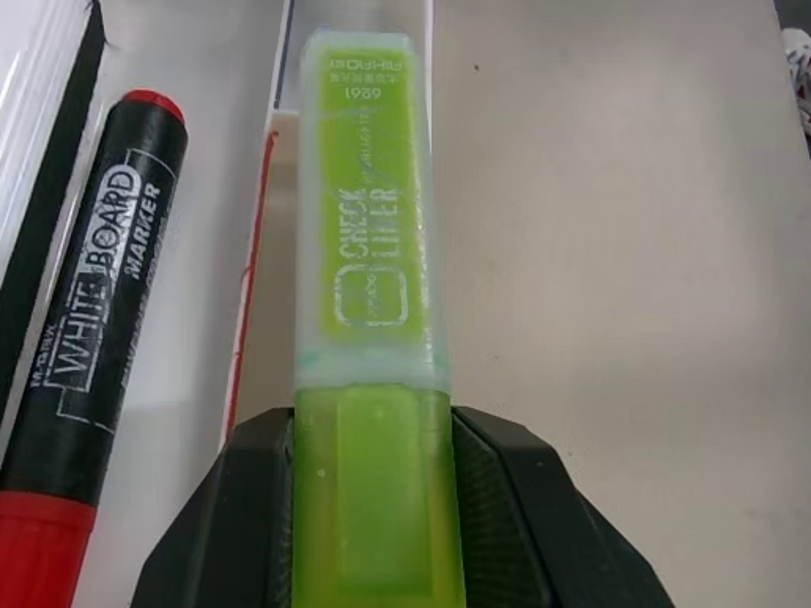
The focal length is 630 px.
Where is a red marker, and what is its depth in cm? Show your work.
Position in the image: (79, 426)
Edges: (26, 386), (120, 412)
Apparent size = √((120 − 26)² + (412 − 386)²) = 98 px
Physical size ≈ 1.8 cm
Distance = focal length × physical size / apparent size = 630 × 1.8 / 98 = 11.6 cm
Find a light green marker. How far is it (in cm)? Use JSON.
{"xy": [366, 268], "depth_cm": 9.8}
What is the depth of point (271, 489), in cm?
7.0
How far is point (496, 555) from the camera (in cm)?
7.1
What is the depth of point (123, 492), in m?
0.132
